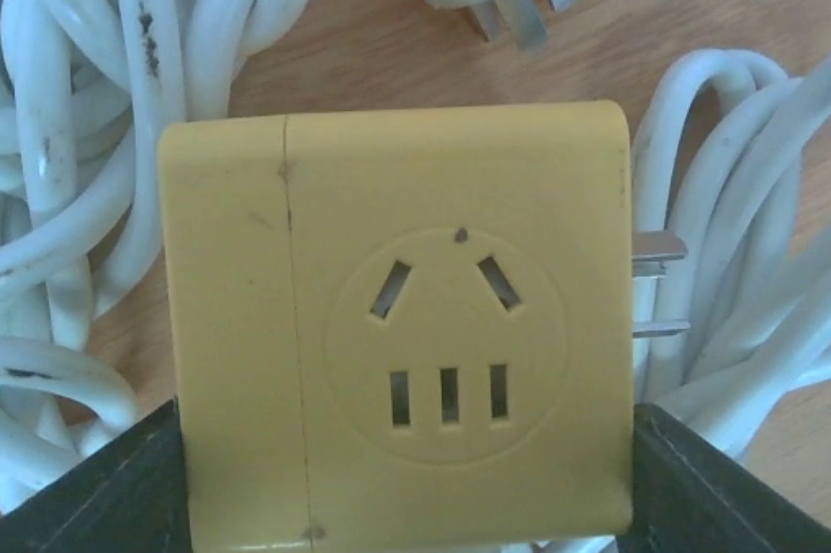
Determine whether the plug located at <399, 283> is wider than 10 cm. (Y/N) N
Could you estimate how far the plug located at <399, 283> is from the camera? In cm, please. Approximately 7.9 cm
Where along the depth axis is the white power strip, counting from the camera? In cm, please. Approximately 9.4 cm
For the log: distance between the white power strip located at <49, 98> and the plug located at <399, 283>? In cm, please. Approximately 6.0 cm
